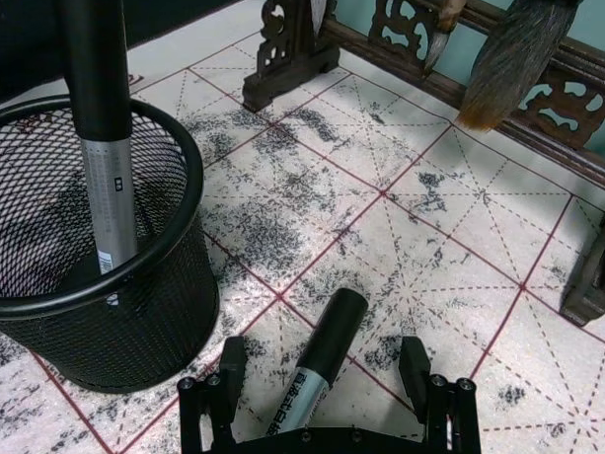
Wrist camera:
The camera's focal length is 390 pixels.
> Compute the depth of pixel (x=145, y=138) in camera coordinates.
The camera sees pixel (x=145, y=138) at a depth of 6.0 inches.
> From where this photo was taken, how far away is pixel (x=109, y=234)?
The distance between the camera and pixel (x=109, y=234) comes out to 5.9 inches.
> Tell me the distance from the viewpoint to pixel (x=547, y=265).
Relative to the camera, pixel (x=547, y=265) sits at a depth of 9.0 inches.
> Given 5 inches, is pixel (x=369, y=243) nearer the camera than that?
no
